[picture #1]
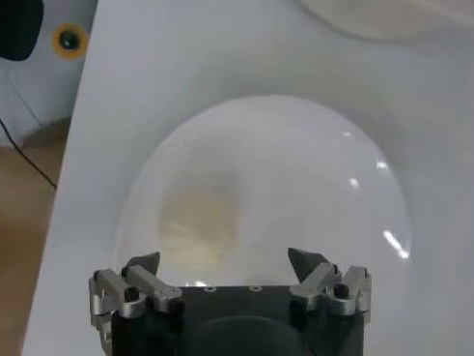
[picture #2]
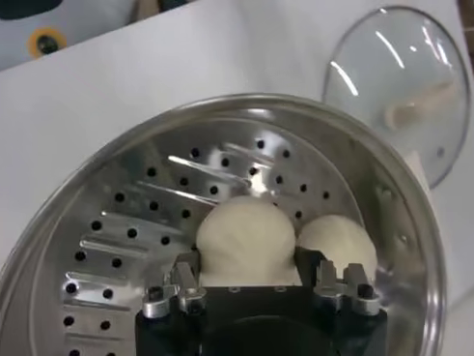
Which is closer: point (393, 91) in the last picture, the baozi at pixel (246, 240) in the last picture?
baozi at pixel (246, 240) in the last picture
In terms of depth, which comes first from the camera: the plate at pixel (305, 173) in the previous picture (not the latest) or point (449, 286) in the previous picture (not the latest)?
plate at pixel (305, 173) in the previous picture (not the latest)
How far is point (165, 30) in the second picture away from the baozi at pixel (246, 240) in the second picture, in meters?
0.279
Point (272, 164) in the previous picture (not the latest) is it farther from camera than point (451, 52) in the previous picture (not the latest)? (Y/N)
N.
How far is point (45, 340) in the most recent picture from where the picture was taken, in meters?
0.208
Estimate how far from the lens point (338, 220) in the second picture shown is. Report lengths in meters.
0.272
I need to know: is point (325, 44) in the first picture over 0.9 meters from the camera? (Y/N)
N.
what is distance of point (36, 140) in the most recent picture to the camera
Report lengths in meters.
0.331
